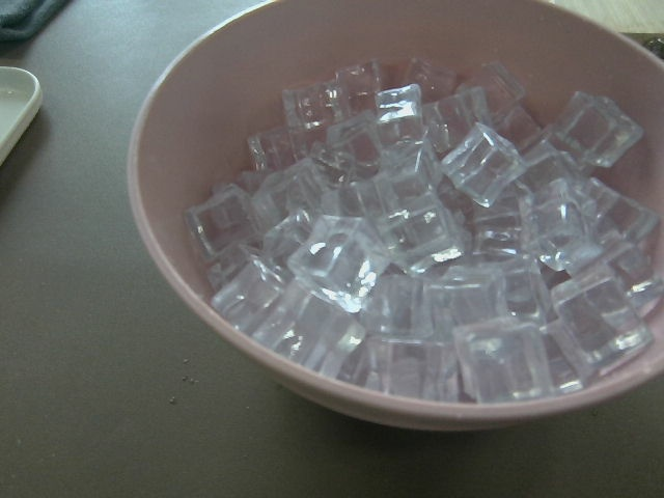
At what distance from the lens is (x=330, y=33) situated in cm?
22.1

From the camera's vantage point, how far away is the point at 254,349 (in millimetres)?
118

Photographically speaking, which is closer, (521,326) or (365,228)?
(521,326)

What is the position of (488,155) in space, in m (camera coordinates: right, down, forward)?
(0.067, -0.041, 0.207)

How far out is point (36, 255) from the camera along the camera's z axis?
0.256 m

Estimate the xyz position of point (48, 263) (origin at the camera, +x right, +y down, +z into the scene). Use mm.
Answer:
(-150, 6, 254)

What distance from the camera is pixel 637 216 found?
178mm

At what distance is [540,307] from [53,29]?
1.357 ft

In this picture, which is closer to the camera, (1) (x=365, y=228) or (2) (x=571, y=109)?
(1) (x=365, y=228)

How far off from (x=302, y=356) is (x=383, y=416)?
3.1 centimetres

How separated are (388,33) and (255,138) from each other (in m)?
0.080

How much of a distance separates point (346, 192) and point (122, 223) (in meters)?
0.139

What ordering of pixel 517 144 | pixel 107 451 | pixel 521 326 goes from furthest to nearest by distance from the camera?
pixel 517 144
pixel 107 451
pixel 521 326

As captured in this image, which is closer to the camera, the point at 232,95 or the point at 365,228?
the point at 365,228

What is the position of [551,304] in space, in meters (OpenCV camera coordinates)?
(0.073, 0.017, 0.160)

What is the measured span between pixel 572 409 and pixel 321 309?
0.074 m

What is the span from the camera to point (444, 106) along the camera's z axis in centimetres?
22.7

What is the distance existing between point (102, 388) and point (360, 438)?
0.116m

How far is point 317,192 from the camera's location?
20.5cm

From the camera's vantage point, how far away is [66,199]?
0.914 ft

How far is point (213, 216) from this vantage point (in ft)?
0.617

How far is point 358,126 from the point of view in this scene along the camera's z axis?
0.735ft

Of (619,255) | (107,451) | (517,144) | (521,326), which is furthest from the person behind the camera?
(517,144)
